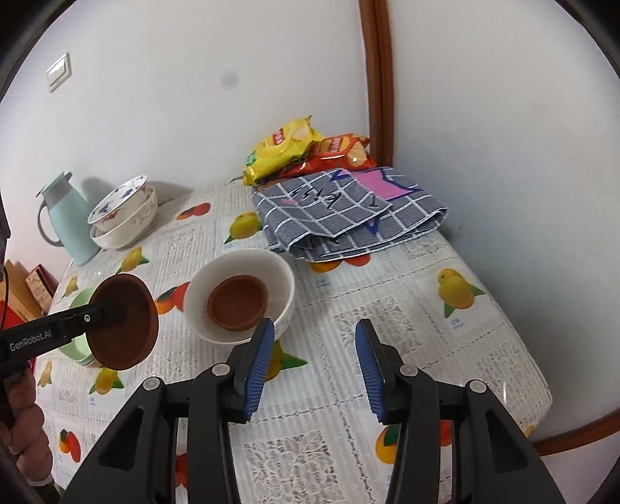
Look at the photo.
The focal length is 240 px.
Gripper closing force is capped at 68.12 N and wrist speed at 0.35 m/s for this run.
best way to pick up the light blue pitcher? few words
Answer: Grip the handle, keep upright
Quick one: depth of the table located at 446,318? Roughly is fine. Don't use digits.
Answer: twenty-three centimetres
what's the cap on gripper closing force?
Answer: The gripper closing force is capped at 68.12 N.
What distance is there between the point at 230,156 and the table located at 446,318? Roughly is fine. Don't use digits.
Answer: fifty-seven centimetres
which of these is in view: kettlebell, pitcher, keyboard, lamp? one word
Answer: Pitcher
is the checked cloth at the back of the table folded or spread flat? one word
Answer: Folded
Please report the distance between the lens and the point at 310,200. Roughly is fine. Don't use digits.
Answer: thirty-seven centimetres
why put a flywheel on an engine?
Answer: It stores rotational energy to smooth out the uneven power pulses.
